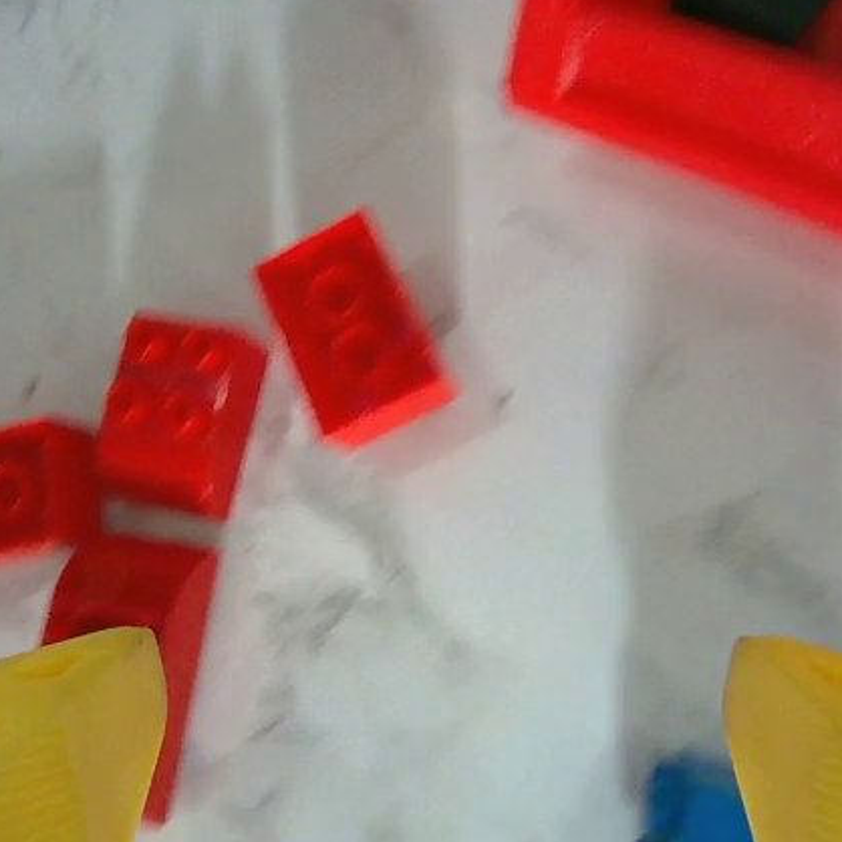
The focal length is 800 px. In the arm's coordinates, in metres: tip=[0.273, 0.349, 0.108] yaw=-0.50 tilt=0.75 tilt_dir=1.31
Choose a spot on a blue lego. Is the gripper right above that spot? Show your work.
Blue lego: at (693, 800)
Where the gripper would land: (535, 644)
Error right in the image ≈ 0.031 m
Error up in the image ≈ -0.025 m
Image right, in the arm's axes = (cos(yaw), sin(yaw)) = (cos(-0.50), sin(-0.50)) = (0.878, -0.479)
Image up, in the arm's axes = (-sin(yaw), cos(yaw)) = (0.479, 0.878)
Move = error right × image right + error up × image up = 0.031 × (0.878, -0.479) + (-0.025) × (0.479, 0.878) = (0.015, -0.037) m
Target = tip + move = (0.273, 0.349) + (0.015, -0.037) = (0.288, 0.312) m
Distance to move = √(0.015² + (-0.037)²) = 0.040 m
Lined up (within 0.02 m)? 0.040 ≥ 0.02, so no
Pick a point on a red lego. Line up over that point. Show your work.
Red lego: at (367, 363)
Where the gripper would land: (535, 644)
Error right in the image ≈ -0.034 m
Error up in the image ≈ 0.060 m
Image right, in the arm's axes = (cos(yaw), sin(yaw)) = (cos(-0.50), sin(-0.50)) = (0.878, -0.479)
Image up, in the arm's axes = (-sin(yaw), cos(yaw)) = (0.479, 0.878)
Move = error right × image right + error up × image up = -0.034 × (0.878, -0.479) + 0.060 × (0.479, 0.878) = (-0.001, 0.069) m
Target = tip + move = (0.273, 0.349) + (-0.001, 0.069) = (0.272, 0.418) m
Distance to move = √((-0.001)² + 0.069²) = 0.069 m
Lined up already (within 0.02 m)? 0.069 ≥ 0.02, so no
